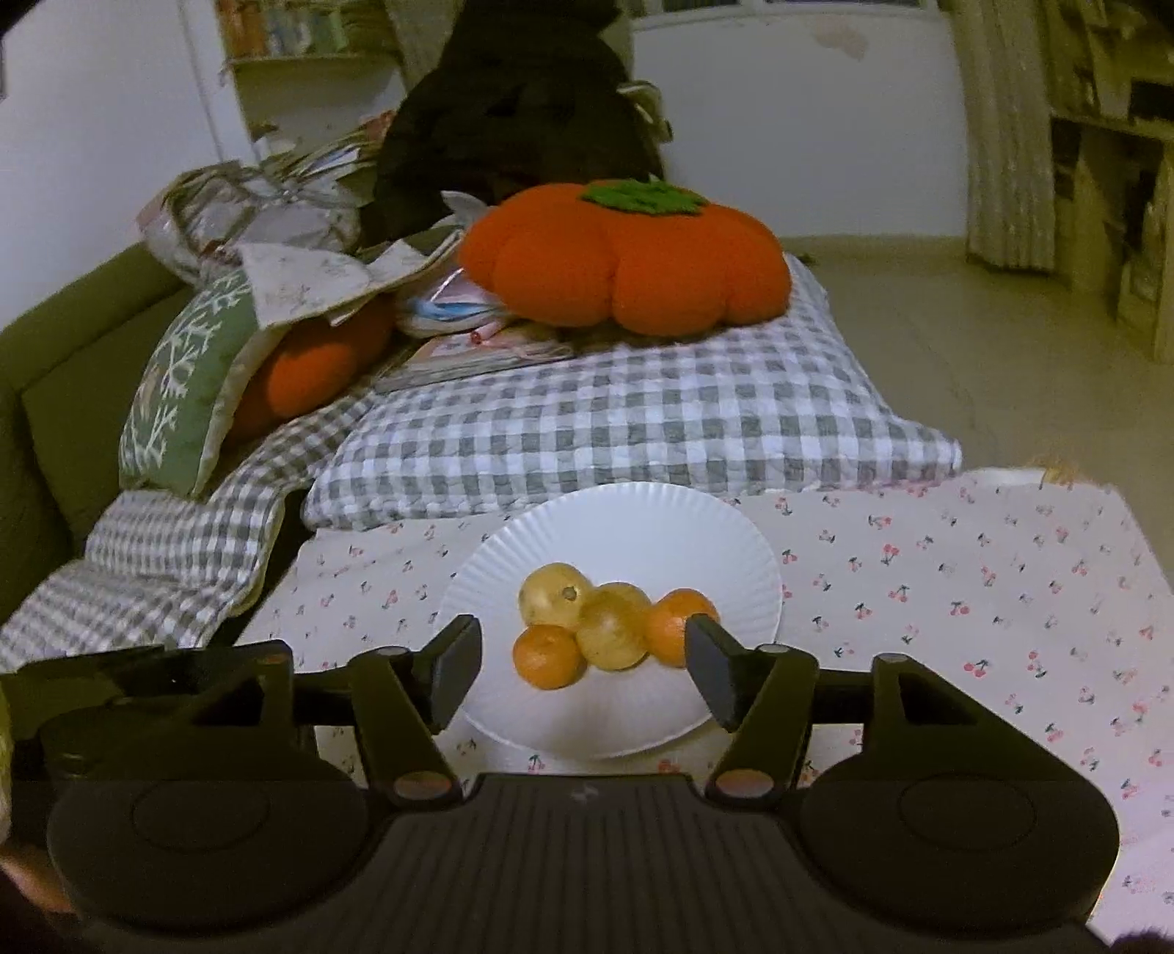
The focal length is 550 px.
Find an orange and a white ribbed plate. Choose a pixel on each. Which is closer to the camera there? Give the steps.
Orange: at (670, 614), depth ≈ 27.4 cm
White ribbed plate: at (662, 538), depth ≈ 36.7 cm
Depths: 27.4 < 36.7
Answer: orange
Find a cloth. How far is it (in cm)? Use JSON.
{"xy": [1033, 594], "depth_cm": 26.7}
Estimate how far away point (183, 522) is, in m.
0.516
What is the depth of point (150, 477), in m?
0.529
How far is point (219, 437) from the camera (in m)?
0.523
